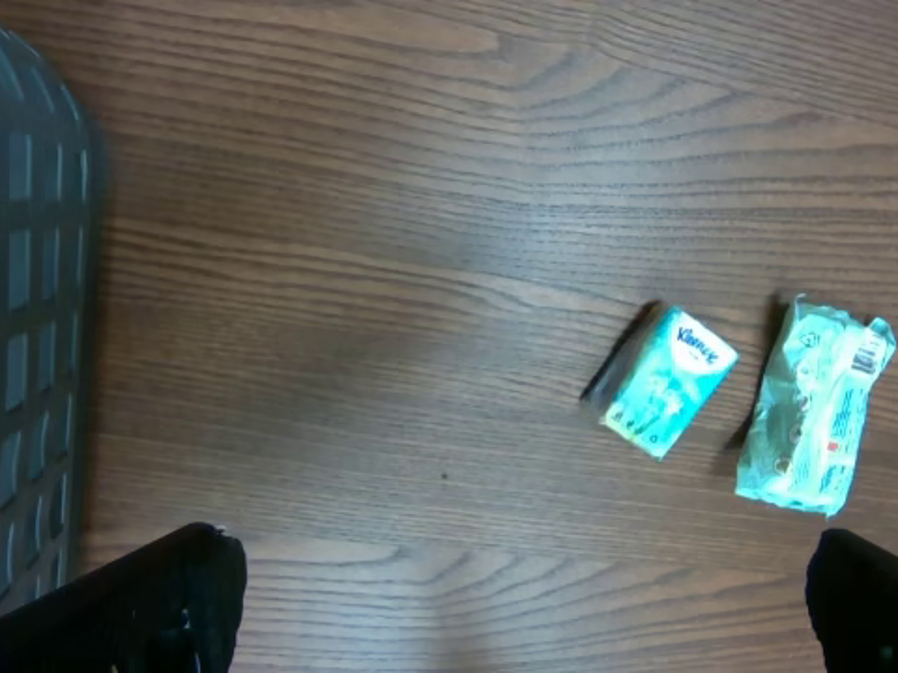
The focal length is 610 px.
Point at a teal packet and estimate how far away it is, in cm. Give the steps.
Location: (831, 354)
Opposite edges: (788, 507), (843, 313)
Apparent span = sqrt((843 - 788)^2 + (507 - 313)^2) = 202 px
Real span ≈ 11.5 cm
Distance from the camera = focal length * real span / apparent span = 610 * 11.5 / 202 = 34.7 cm
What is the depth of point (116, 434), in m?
0.312
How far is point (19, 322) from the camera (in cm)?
21.3
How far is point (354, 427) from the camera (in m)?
0.332
